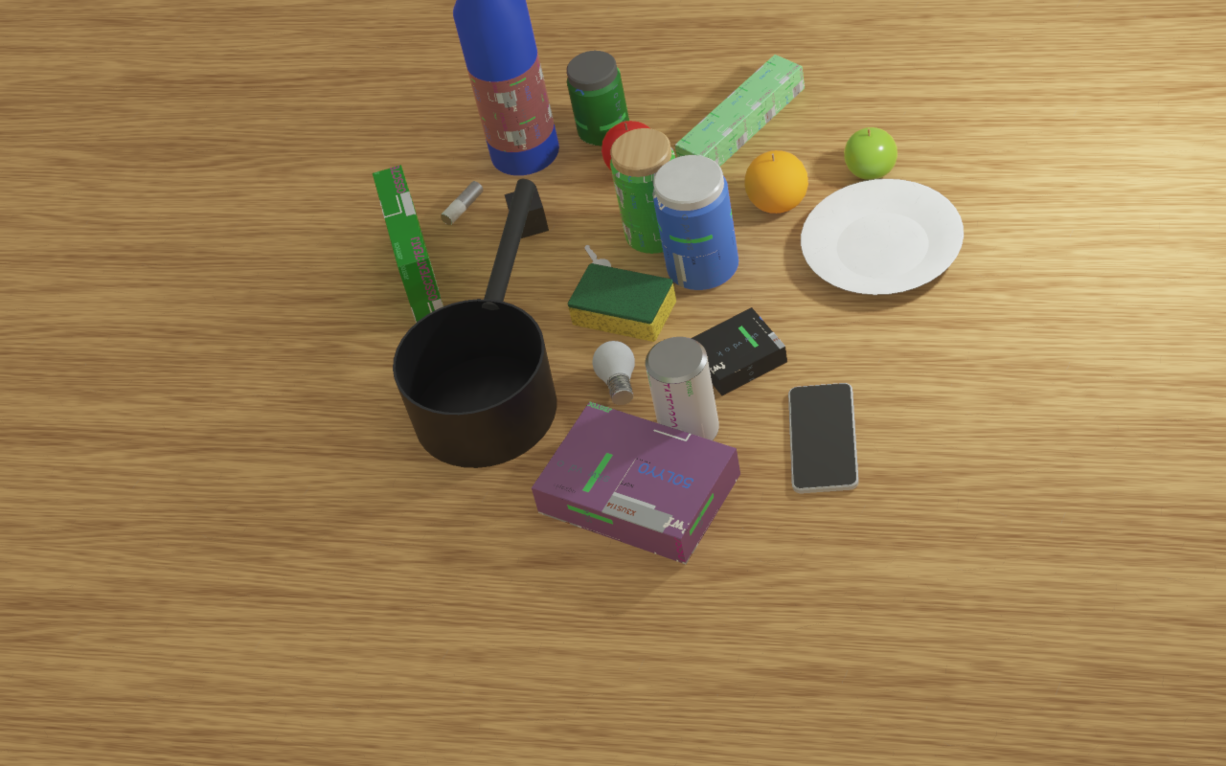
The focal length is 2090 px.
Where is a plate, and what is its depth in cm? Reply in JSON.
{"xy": [882, 236], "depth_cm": 244.5}
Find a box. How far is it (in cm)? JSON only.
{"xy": [744, 111], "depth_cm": 257.3}
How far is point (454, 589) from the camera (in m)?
2.21
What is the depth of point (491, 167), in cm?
263.4
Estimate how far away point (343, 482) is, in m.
2.33
